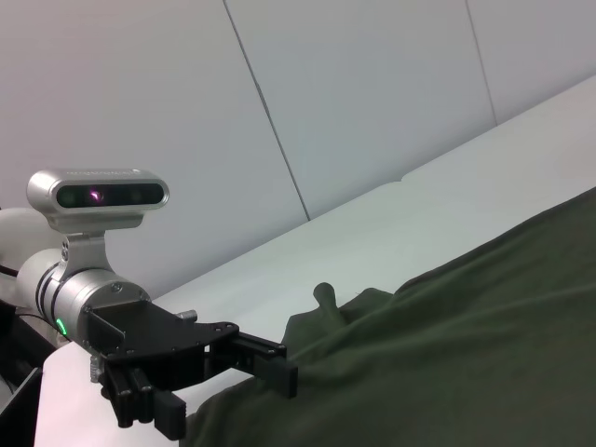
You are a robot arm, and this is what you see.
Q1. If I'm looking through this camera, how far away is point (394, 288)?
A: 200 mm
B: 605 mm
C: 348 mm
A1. B

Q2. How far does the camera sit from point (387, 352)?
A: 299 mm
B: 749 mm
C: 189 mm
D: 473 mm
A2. D

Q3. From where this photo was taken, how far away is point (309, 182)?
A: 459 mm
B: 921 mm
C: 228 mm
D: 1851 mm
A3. B

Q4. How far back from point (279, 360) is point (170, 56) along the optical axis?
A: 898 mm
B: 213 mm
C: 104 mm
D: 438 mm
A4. D

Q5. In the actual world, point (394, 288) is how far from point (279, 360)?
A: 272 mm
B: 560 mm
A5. A

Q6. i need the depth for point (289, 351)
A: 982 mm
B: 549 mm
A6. B

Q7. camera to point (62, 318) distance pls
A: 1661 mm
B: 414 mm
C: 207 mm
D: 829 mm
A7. B

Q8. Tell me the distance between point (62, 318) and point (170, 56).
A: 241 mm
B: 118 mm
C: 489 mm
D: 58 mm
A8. C

